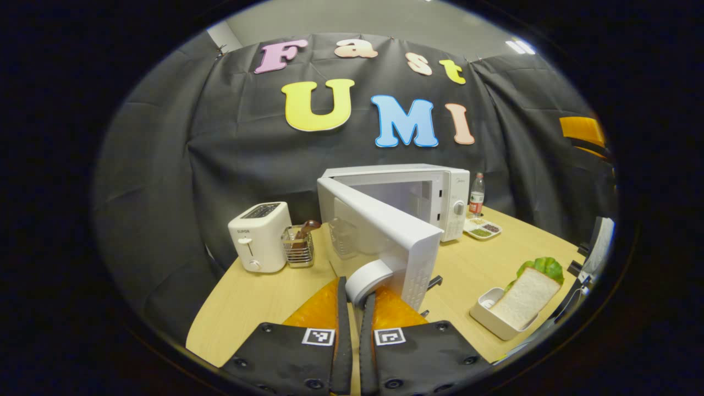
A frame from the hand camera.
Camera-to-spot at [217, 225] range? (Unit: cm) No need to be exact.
71 cm.
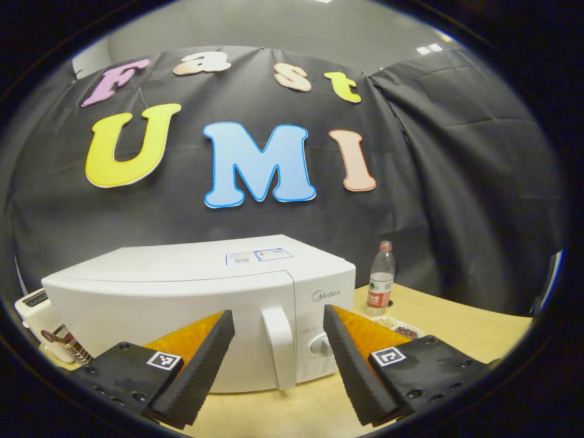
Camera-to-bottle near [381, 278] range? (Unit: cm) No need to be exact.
43 cm.
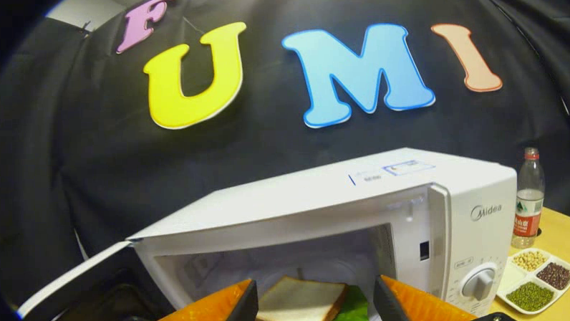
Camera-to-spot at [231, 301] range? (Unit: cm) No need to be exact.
11 cm.
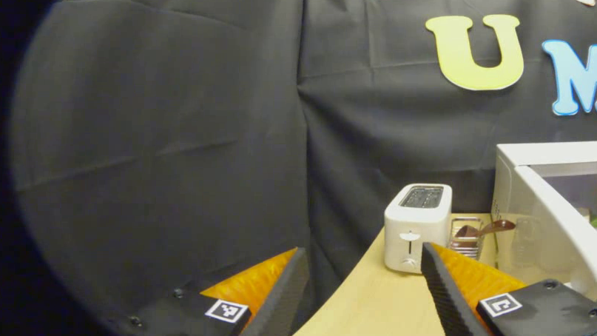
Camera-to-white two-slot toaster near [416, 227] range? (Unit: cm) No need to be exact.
41 cm.
